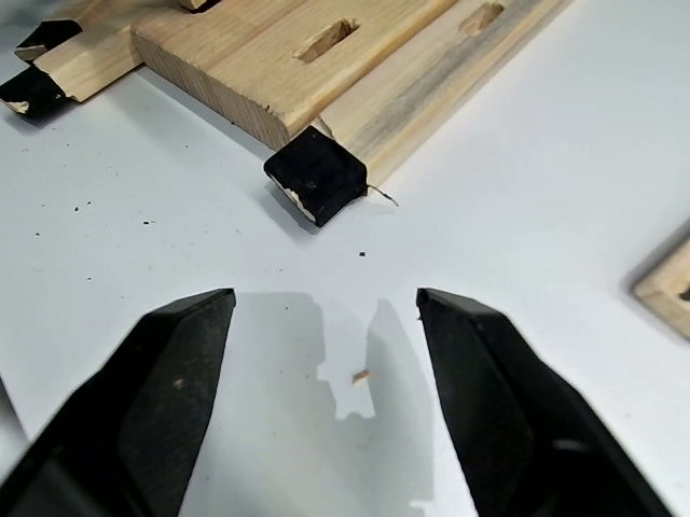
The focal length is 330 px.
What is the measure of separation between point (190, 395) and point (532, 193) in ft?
0.448

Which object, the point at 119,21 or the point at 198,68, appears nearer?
the point at 198,68

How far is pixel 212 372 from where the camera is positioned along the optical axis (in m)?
0.086

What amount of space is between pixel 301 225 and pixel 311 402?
6.8 cm

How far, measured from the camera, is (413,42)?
146 millimetres

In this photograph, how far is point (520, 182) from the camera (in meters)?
0.132

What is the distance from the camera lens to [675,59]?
149 millimetres

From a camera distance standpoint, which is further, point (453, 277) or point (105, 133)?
point (105, 133)

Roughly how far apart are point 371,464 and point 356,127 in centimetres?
12.0

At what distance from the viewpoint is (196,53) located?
0.157 m

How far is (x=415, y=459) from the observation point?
97 millimetres

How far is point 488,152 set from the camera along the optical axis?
0.140 m

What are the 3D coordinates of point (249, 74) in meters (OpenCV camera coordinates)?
(-0.039, -0.089, 0.145)

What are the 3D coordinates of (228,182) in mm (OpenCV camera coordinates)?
(-51, -43, 150)

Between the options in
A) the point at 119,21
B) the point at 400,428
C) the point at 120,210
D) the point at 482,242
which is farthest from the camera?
the point at 119,21

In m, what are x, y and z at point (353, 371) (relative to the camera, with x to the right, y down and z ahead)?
(0.005, 0.031, 0.108)

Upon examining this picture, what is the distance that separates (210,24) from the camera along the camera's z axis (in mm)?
165

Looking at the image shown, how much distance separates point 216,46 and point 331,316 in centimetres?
14.2

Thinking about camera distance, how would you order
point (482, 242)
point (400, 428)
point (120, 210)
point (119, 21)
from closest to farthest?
point (400, 428) < point (482, 242) < point (120, 210) < point (119, 21)

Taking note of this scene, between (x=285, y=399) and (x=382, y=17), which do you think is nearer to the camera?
(x=285, y=399)

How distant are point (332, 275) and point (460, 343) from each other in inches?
2.40

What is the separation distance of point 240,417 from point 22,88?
0.222 m

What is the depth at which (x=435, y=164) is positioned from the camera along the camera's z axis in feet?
0.460
